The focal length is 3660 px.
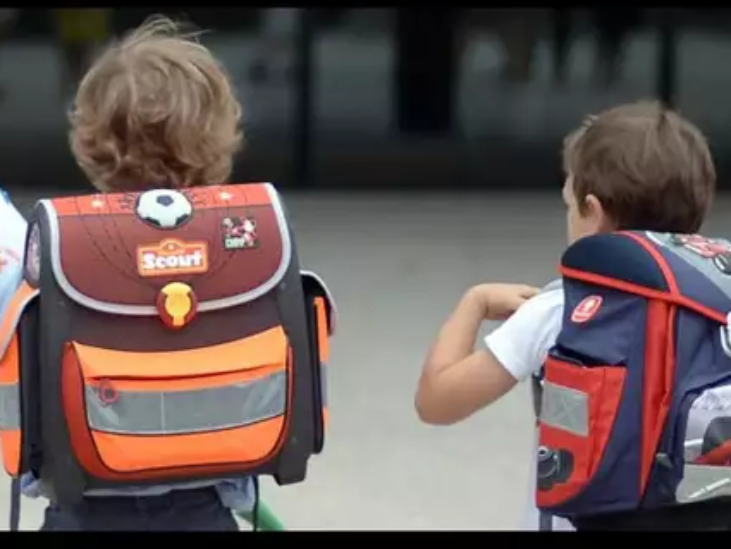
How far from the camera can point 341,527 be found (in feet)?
31.8

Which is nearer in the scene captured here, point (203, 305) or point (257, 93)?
point (203, 305)

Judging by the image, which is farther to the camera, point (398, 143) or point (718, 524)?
point (398, 143)

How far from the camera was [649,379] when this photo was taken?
4847 millimetres

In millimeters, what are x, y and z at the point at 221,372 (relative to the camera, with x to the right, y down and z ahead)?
(-201, 137, 5094)

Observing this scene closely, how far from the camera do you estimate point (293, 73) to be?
2116 cm

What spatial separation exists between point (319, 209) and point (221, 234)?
598 inches

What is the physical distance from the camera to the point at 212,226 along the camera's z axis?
5.09 metres

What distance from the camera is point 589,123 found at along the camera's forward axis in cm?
528

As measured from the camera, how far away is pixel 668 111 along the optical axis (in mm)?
5343

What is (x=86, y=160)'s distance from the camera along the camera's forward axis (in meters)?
5.34

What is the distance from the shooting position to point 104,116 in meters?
5.28

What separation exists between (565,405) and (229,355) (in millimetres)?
497

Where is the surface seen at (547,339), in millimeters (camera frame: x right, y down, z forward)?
(254, 91, 5097)

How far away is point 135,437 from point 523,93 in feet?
53.3

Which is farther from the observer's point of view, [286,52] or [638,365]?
[286,52]

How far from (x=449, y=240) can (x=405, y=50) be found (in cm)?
302

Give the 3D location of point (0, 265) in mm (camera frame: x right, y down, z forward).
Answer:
(-521, -12, 5228)

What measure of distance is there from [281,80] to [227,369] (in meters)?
16.1

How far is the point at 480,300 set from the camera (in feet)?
17.4

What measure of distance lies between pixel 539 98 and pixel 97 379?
53.6 ft
